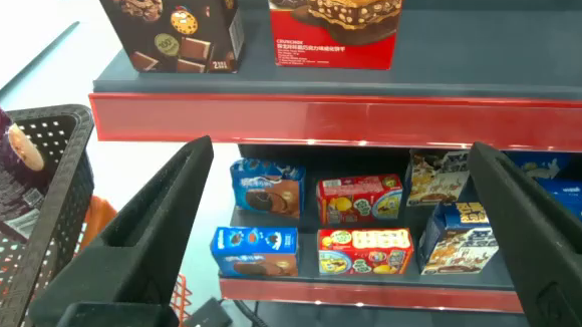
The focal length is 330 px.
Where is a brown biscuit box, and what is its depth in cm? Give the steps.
Location: (177, 23)
Edge pixels: (115, 29), (242, 29)
Span in pixels = 242 - 115 = 127 px
Real span: about 9.6 cm
Distance from the camera = focal length * real span / span in pixels = 330 * 9.6 / 127 = 24.9 cm
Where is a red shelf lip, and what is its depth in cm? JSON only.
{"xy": [522, 124], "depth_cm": 24.3}
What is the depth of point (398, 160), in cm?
66.2
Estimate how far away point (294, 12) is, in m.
0.238
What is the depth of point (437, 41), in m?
0.305
